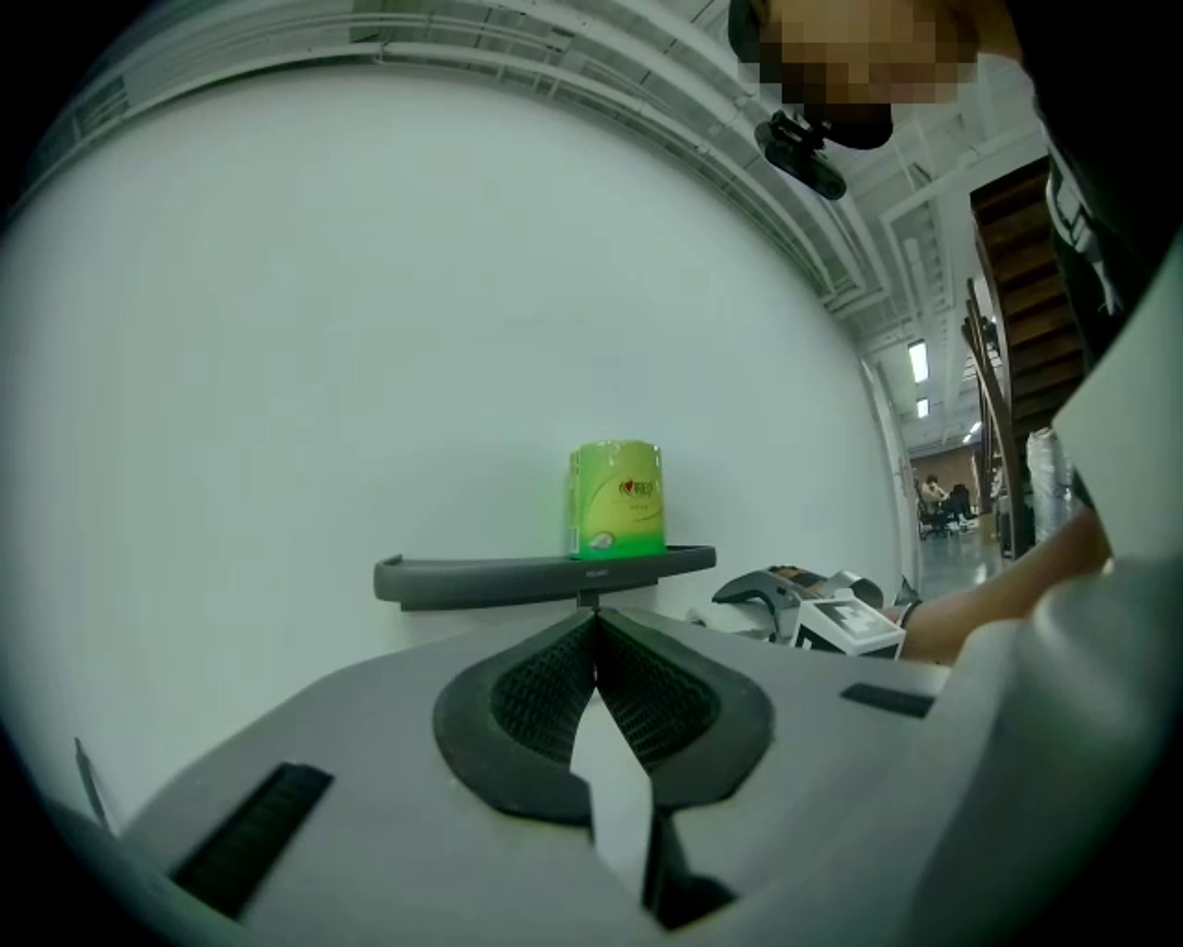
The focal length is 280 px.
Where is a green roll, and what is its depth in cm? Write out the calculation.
Position in the image: (618, 500)
Edge pixels: (568, 499), (662, 499)
Size in pixels = 662 - 568 = 94 px
Real size ≈ 8.5 cm
Depth = focal length × real size / size in pixels = 280 × 8.5 / 94 = 25.3 cm
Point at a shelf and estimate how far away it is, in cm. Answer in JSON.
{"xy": [536, 578], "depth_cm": 17.0}
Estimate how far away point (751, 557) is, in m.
0.436
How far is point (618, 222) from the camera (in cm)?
46.5
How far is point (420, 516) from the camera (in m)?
0.225
